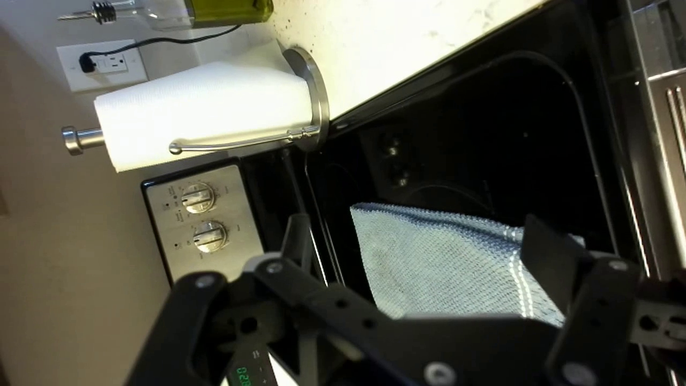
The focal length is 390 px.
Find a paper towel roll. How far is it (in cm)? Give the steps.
Position in the image: (208, 110)
Edge pixels: (102, 133), (307, 84)
Apparent size = sqrt((307 - 102)^2 + (133 - 84)^2) = 211 px
Actual size: about 29.6 cm
Distance from the camera = focal length * actual size / apparent size = 390 * 29.6 / 211 = 54.7 cm
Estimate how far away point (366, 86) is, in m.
0.51
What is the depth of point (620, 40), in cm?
28.1
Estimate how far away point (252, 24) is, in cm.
80.0
